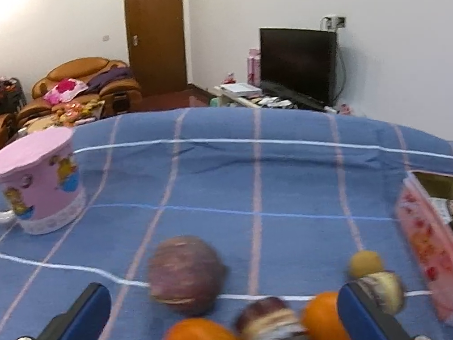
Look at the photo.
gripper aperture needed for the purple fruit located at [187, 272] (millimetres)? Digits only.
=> 45
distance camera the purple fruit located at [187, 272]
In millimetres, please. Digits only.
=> 147
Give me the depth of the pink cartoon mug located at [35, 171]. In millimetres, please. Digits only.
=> 200
